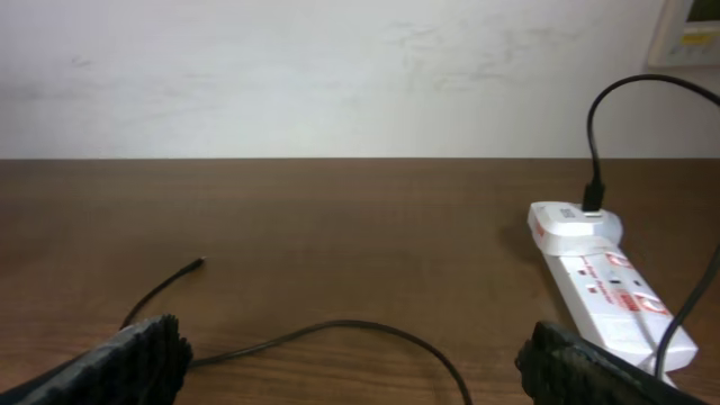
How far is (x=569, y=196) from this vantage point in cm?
49.0

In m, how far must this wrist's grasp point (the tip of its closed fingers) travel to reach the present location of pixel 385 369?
0.206

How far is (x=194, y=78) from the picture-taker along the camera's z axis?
601mm

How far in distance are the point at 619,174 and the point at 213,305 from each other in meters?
0.580

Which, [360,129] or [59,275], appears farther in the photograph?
[360,129]

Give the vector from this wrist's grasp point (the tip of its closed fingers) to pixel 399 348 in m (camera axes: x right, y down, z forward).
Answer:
(0.035, 0.084, 0.199)

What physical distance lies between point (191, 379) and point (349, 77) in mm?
461

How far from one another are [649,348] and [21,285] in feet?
1.890

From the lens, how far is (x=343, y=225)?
455mm

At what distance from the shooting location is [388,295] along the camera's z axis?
346 millimetres

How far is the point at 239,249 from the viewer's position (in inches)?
16.64

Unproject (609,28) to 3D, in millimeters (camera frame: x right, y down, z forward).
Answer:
(354, -242, 506)

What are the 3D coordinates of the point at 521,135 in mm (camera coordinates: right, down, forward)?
(269, -107, 594)

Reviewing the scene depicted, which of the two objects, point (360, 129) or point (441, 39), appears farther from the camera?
point (360, 129)

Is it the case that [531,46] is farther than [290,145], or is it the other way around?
[290,145]

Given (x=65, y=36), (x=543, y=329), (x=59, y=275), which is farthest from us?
(x=65, y=36)

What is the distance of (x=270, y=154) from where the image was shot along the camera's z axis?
2.154ft

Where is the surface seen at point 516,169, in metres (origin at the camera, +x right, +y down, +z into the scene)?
(0.252, -0.050, 0.572)

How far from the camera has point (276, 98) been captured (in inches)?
23.81

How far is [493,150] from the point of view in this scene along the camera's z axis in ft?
2.006

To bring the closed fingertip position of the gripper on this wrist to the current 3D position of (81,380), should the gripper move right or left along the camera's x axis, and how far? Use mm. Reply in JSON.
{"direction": "left", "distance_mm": 47}

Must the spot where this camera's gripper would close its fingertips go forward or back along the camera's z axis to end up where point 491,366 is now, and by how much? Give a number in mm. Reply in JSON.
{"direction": "forward", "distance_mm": 180}

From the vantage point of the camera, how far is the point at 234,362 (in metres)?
0.288

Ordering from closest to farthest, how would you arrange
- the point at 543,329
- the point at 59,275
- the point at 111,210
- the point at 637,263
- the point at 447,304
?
1. the point at 543,329
2. the point at 447,304
3. the point at 637,263
4. the point at 59,275
5. the point at 111,210

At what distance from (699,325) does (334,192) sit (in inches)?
16.02

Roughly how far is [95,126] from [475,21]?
2.222ft

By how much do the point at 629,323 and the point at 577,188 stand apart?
281 millimetres
